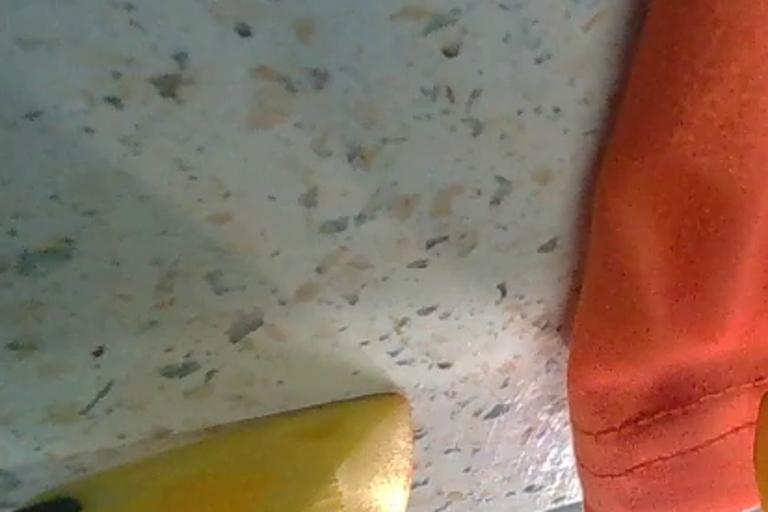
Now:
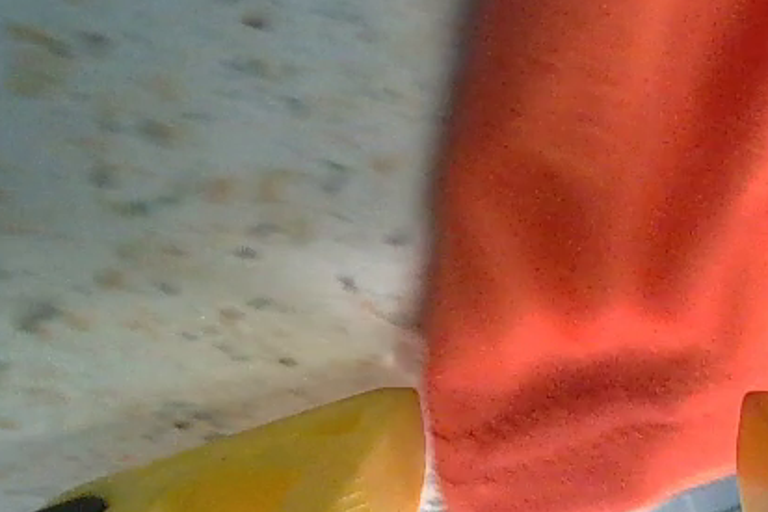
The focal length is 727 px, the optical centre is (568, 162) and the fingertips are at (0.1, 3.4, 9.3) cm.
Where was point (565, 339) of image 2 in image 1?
[696, 338]
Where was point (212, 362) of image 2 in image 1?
[382, 366]
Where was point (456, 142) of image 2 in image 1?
[607, 153]
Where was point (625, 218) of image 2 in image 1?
[754, 220]
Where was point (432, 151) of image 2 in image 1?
[584, 163]
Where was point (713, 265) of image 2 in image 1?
out of view
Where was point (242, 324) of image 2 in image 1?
[409, 331]
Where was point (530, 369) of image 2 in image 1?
[664, 366]
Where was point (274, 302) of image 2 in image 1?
[437, 310]
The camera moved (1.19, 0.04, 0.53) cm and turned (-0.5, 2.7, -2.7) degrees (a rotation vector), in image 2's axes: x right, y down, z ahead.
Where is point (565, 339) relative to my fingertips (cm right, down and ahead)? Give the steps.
Match in image 1: (696, 338)
Lens distortion: small
Without the rotation = (696, 338) rotated by (0.5, -2.7, 2.7) degrees = (653, 335)
Shift in x = 653 - 565 = 88 px
Pixels from centre = 653 - 568 = 85 px
Depth = (focal length * move right - pixels from centre * move ahead) / shift = (727 * 1.19 - 85 * 0.53) / 88 = (865.13 - 45.05) / 88 = 820.08 / 88 = 9.3 cm
Right of the camera = (x - centre x) * depth / focal length = (565 - 568) * 9.3 / 727 = 0.0 cm
Down from the camera = (y - centre y) * depth / focal length = (339 - 162) * 9.3 / 727 = 2.3 cm
From the fingertips = (right, down, depth) - fingertips = (0.0, 2.3, 9.3) - (0.1, 3.4, 9.3) = (-0.1, -1.1, 0.0) cm
Would the fingertips close on that exact spot? maybe
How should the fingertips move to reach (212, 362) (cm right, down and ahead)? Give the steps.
Match in image 1: (382, 366)
Lens distortion: small
Without the rotation = (382, 366) rotated by (0.5, -2.7, 2.7) degrees = (336, 352)
Shift in x = 336 - 212 = 124 px
Pixels from centre = 336 - 568 = -232 px
Depth = (focal length * move right - pixels from centre * move ahead) / shift = (727 * 1.19 - (-232) * 0.53) / 124 = (865.13 - (-122.96)) / 124 = 988.09 / 124 = 8.0 cm
Right of the camera = (x - centre x) * depth / focal length = (212 - 568) * 8.0 / 727 = -3.9 cm
Down from the camera = (y - centre y) * depth / focal length = (362 - 162) * 8.0 / 727 = 2.2 cm
From the fingertips = (right, down, depth) - fingertips = (-3.9, 2.2, 8.0) - (0.1, 3.4, 9.3) = (-4.0, -1.2, -1.3) cm
Would the fingertips close on that exact spot? maybe
